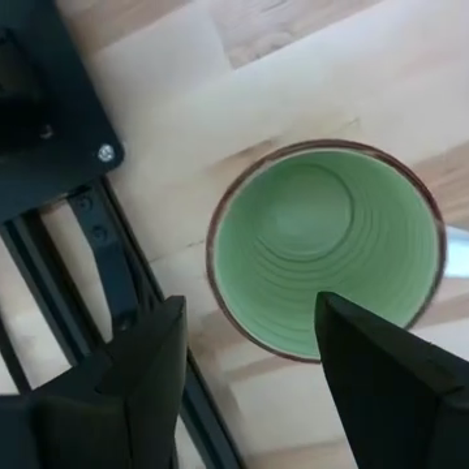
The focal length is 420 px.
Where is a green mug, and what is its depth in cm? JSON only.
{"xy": [326, 250], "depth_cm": 25.6}
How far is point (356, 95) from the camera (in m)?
0.24
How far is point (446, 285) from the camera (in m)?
0.27
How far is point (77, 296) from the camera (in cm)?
29.2
